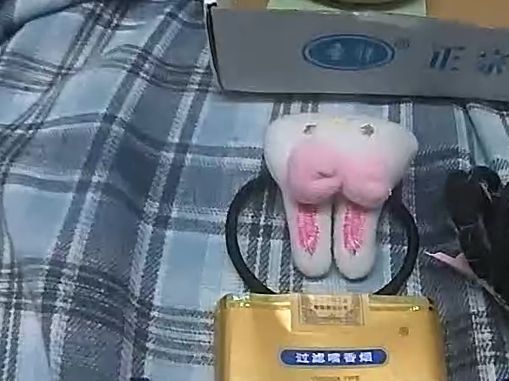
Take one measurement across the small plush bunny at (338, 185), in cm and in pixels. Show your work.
Actual size ≈ 4.4 cm
Edges: (334, 262), (342, 115)
Size in the image = √((342 - 334)² + (262 - 115)²) = 147 px
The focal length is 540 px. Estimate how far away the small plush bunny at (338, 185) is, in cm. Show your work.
Distance = focal length · actual size / size in the image = 540 · 4.4 / 147 = 16.2 cm
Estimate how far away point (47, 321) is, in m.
0.127
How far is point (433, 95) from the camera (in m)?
0.200
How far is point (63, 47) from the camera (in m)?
0.204
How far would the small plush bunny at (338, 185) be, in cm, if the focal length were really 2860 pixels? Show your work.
Distance = focal length · actual size / size in the image = 2860 · 4.4 / 147 = 85.6 cm
